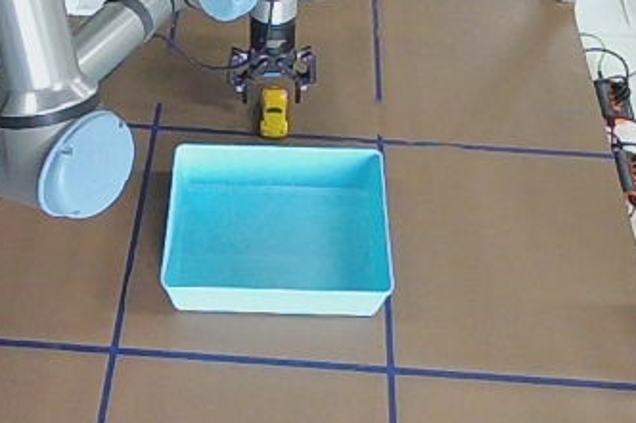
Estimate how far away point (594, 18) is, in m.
1.56
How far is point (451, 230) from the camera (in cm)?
113.7
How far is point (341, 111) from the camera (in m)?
1.27
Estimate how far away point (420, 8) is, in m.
1.43
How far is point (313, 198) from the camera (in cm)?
116.7
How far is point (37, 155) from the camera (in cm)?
71.4
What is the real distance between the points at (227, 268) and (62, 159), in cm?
45.6
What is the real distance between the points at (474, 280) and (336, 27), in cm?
57.2
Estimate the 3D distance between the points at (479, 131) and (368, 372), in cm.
49.2
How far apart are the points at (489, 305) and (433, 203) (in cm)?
18.6
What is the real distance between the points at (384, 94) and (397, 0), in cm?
25.4
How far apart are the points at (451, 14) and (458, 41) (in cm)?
7.4
